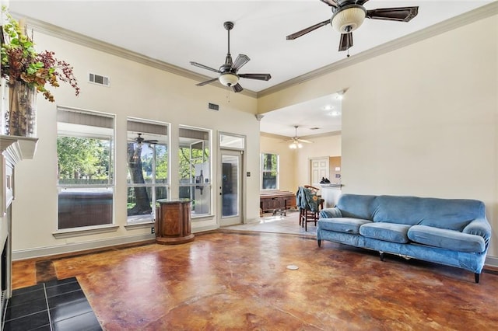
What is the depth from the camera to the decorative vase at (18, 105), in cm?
181.3
